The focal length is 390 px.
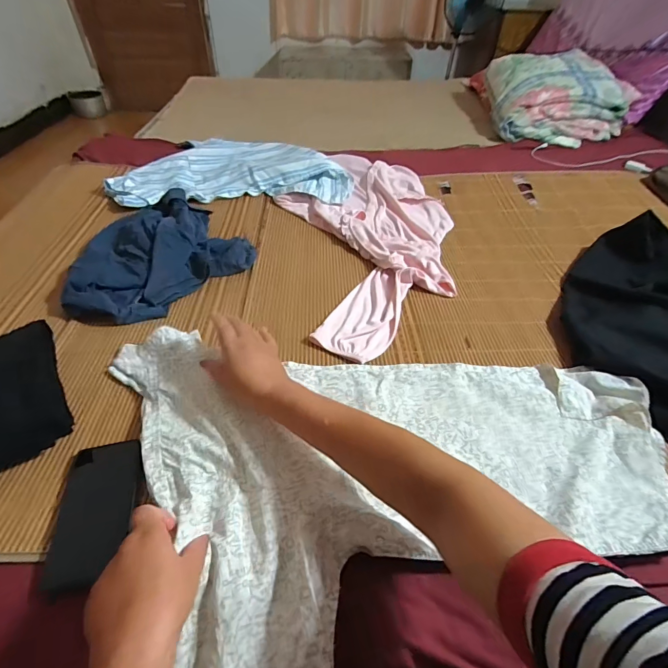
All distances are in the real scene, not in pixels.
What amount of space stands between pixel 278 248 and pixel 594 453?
67.2cm

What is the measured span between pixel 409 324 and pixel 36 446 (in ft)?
1.852

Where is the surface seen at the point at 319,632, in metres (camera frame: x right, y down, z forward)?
(-0.013, 0.264, 0.343)

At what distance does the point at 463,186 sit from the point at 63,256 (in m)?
1.000

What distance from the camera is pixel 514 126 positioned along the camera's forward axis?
53.07 inches

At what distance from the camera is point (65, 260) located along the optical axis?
0.778m

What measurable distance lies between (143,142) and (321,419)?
3.896 feet

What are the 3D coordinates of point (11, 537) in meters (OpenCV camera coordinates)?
(-0.340, 0.214, 0.408)

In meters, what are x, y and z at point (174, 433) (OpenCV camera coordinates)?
(-0.199, 0.124, 0.485)

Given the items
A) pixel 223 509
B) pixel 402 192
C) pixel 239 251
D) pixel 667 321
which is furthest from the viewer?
pixel 402 192

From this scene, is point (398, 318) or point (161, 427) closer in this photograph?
point (161, 427)

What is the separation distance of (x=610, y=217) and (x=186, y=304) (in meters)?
1.074

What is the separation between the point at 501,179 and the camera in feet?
3.673

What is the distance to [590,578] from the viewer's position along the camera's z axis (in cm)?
23.3

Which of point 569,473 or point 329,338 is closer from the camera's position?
point 569,473

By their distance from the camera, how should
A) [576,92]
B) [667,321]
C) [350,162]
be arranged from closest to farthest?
[667,321] → [350,162] → [576,92]

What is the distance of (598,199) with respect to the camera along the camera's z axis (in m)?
1.129

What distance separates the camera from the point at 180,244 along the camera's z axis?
74.7 centimetres

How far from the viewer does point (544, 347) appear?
65.3cm

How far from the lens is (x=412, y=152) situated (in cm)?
127.3

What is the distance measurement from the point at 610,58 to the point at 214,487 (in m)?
2.170

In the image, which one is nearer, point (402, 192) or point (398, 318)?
point (398, 318)

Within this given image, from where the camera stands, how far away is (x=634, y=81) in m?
1.459
